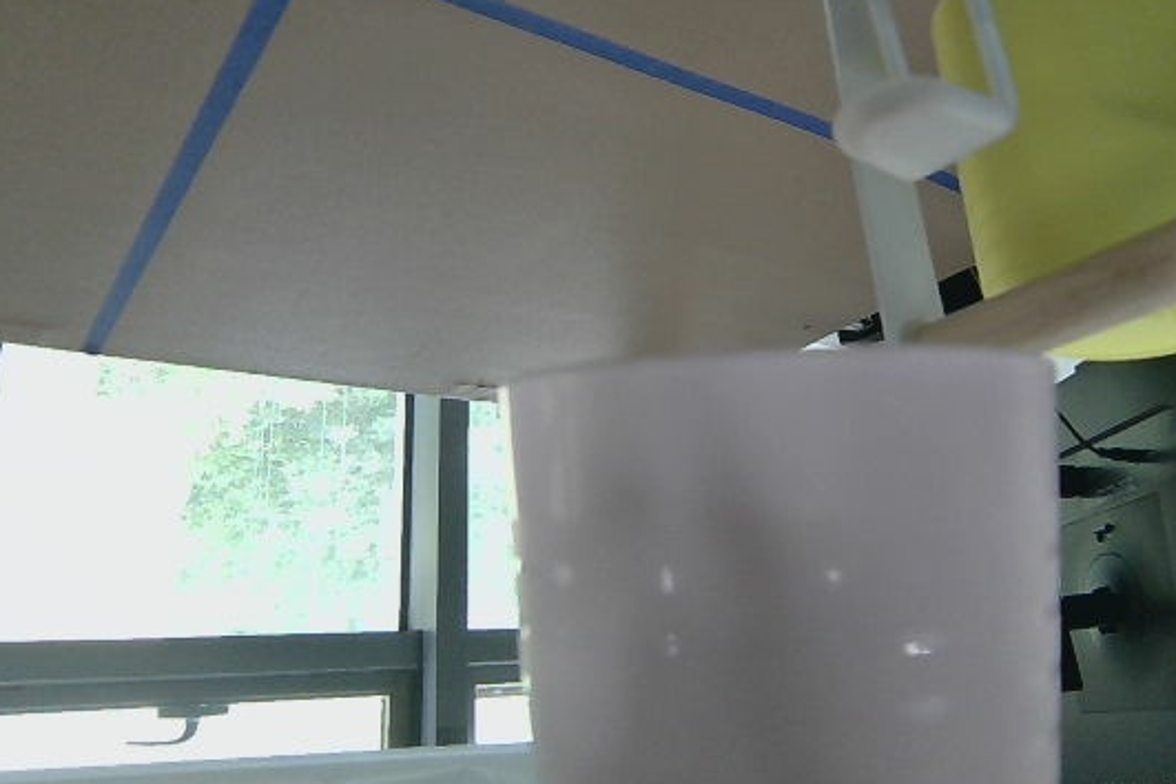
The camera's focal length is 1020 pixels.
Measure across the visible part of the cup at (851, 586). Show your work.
Actual span ≈ 5.6 cm
Opposite edges: (521, 586), (1057, 586)
Span in pixels = 1057 - 521 = 536 px
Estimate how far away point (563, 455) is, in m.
0.10
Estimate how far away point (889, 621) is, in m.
0.09
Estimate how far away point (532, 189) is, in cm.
46.7
